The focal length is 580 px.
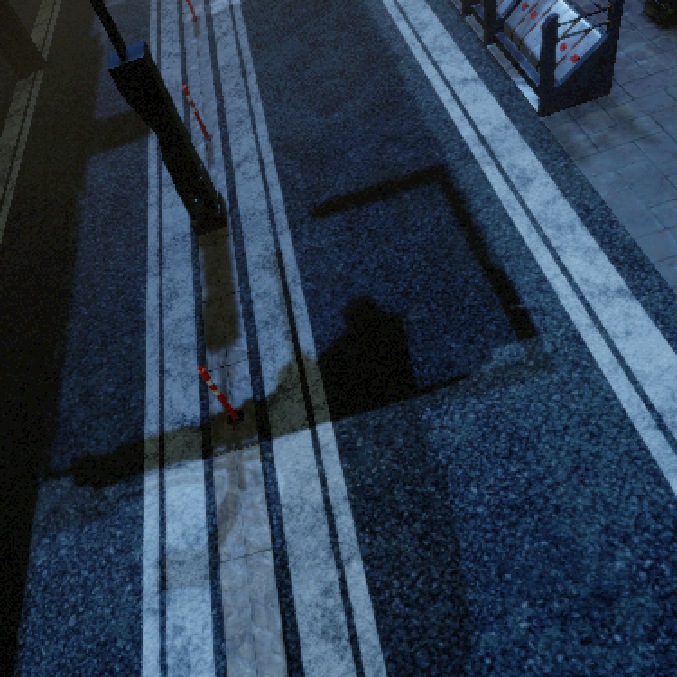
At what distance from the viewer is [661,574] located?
456 centimetres

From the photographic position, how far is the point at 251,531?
5618mm

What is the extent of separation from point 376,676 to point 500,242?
204 inches

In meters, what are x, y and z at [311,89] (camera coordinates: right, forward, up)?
(-0.50, 10.99, 4.38)

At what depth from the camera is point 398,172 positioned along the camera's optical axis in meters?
8.82

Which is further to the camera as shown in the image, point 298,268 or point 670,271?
point 298,268

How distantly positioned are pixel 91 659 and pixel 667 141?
9013 millimetres

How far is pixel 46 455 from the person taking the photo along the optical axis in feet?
22.7

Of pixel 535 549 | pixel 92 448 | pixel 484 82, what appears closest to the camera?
pixel 535 549

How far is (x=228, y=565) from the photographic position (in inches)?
214

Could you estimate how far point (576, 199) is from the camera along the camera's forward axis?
7.58 meters

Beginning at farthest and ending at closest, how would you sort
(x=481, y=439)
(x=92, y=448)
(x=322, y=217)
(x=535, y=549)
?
(x=322, y=217), (x=92, y=448), (x=481, y=439), (x=535, y=549)

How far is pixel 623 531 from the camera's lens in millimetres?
4848

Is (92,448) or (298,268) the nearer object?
(92,448)

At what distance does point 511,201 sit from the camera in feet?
25.7

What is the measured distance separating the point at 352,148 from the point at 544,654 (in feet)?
24.9

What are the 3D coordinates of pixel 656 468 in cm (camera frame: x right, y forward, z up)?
(285, 514, -119)

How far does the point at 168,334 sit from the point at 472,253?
409 centimetres

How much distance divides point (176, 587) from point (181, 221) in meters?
5.92

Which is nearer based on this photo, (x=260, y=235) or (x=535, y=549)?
(x=535, y=549)

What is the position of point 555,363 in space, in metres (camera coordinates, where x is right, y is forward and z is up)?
(2.26, 6.10, -0.29)

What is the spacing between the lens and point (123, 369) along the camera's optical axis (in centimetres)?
758

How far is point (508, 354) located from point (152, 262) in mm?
5481
